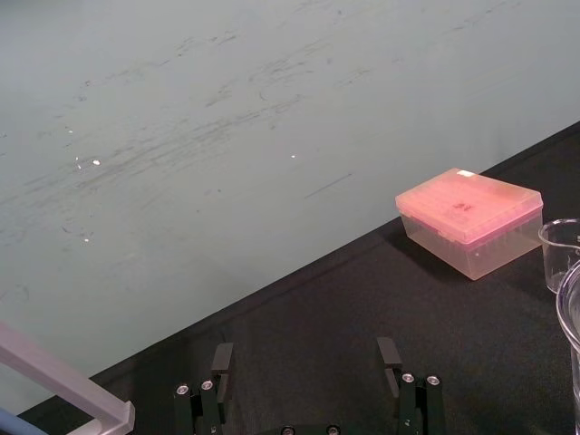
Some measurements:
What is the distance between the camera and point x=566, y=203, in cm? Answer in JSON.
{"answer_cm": 36.9}
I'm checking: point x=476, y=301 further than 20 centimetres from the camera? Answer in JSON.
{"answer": true}
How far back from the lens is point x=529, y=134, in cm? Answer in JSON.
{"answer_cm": 78.9}
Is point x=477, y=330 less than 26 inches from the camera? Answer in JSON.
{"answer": true}
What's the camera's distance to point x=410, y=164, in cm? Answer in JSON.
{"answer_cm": 73.9}
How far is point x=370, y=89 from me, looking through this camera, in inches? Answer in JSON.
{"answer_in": 26.3}
